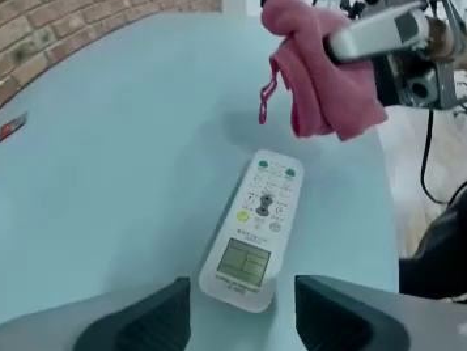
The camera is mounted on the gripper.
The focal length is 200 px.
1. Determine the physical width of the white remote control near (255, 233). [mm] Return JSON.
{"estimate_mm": 48}
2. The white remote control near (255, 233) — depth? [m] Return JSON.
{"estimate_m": 0.138}
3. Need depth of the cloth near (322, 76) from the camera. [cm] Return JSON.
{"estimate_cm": 11.8}
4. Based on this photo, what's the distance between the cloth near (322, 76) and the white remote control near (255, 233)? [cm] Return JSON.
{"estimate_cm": 11.8}
